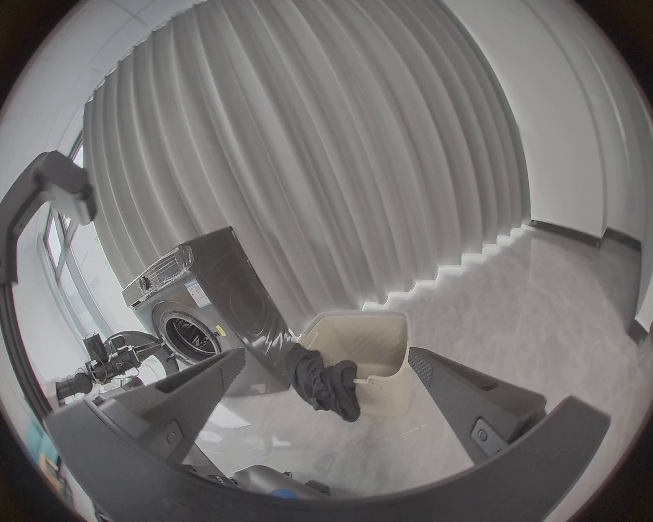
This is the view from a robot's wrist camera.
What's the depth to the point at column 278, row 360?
810mm or so.
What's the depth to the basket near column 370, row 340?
678mm or so.
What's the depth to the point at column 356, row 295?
1097mm or so.
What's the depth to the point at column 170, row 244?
914mm or so.
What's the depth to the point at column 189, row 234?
941mm or so.
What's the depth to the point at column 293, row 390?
772mm or so.
